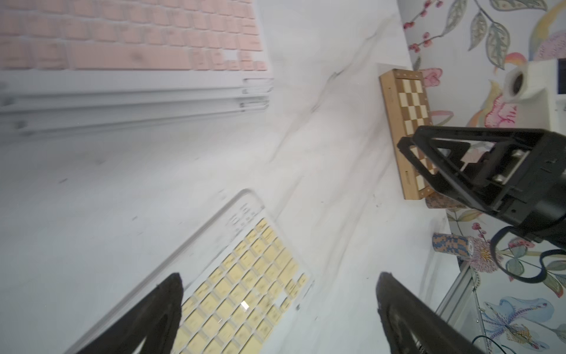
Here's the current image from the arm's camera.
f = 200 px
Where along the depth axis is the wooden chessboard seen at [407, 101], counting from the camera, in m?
0.39 meters
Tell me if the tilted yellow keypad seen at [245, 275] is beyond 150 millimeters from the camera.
yes
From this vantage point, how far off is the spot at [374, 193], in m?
0.35 meters
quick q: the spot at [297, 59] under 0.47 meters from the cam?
yes
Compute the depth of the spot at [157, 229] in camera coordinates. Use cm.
18 centimeters
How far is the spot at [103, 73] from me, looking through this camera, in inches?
6 inches
